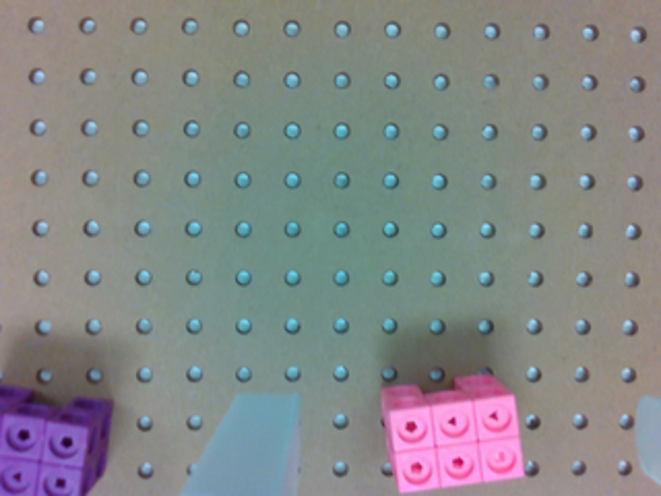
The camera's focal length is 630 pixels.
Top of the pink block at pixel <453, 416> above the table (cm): 4.0
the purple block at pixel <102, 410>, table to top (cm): 2.1
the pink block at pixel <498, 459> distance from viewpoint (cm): 29.7
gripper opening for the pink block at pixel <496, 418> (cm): 1.8
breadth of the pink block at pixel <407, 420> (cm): 2.0
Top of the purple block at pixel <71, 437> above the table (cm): 3.9
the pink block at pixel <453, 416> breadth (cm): 1.9
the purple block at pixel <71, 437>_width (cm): 2.3
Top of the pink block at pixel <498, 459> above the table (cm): 3.9
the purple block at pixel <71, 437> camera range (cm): 29.1
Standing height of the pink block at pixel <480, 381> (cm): 1.9
